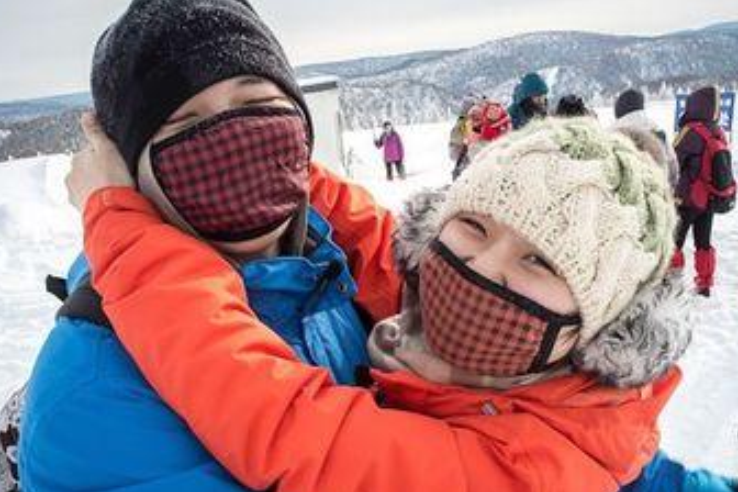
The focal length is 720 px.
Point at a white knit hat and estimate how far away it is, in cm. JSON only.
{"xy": [576, 209], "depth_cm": 88.2}
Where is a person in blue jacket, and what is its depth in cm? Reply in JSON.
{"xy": [146, 460], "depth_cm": 69.9}
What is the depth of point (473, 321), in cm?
92.5
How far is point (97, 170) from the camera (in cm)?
96.9
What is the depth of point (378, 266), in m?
1.17
